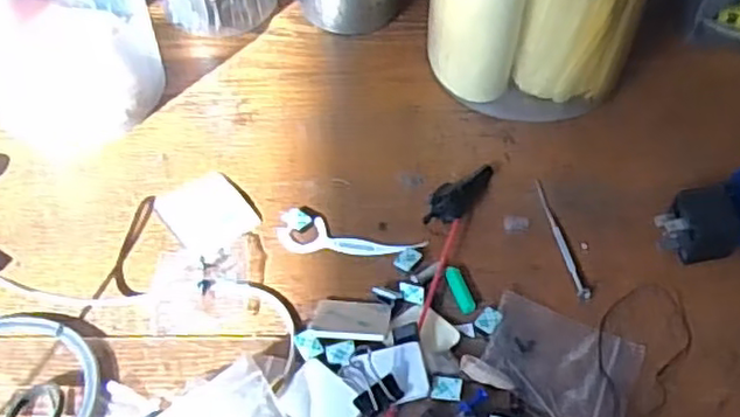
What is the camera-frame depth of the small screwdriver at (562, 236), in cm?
39.8
